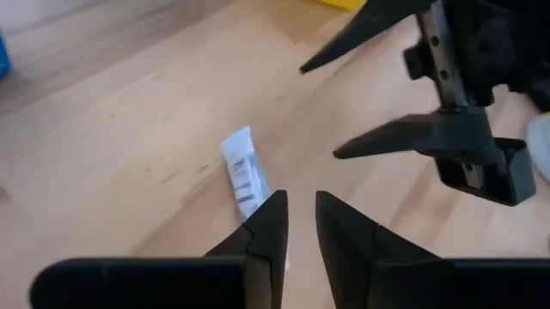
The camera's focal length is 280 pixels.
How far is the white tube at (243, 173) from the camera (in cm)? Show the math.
Real size ≈ 2.6 cm
Opposite edges: (229, 178), (261, 169)
Apparent size = √((261 - 229)² + (178 - 169)²) = 33 px
Depth = focal length × real size / apparent size = 280 × 2.6 / 33 = 22.1 cm
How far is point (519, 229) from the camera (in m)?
0.31
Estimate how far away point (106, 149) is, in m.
0.18
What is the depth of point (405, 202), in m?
0.26
